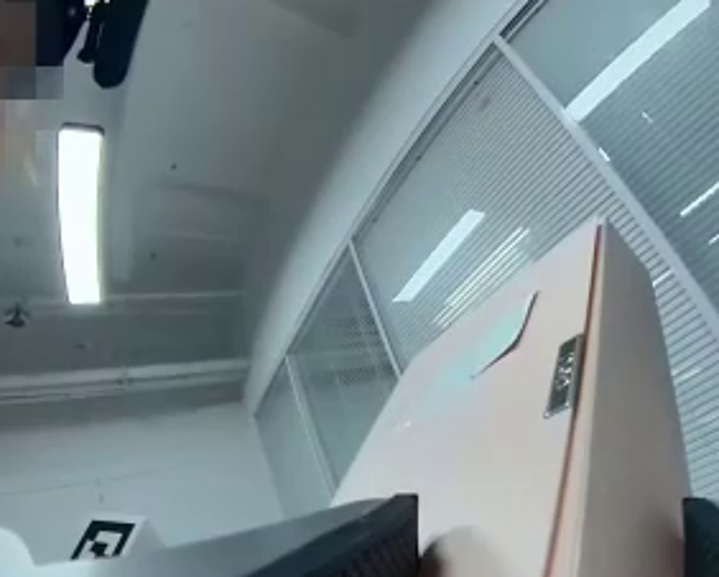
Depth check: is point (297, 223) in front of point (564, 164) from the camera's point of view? No.
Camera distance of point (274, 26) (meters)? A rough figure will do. 2.1 m.
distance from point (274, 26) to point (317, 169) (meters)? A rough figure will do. About 0.9 m.
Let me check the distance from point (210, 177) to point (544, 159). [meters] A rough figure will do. They're about 2.4 m apart.
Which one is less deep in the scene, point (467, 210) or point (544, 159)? Closer: point (544, 159)
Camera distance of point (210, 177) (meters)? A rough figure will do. Approximately 2.8 m.
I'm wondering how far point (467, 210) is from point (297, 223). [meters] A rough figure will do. 1.4 m
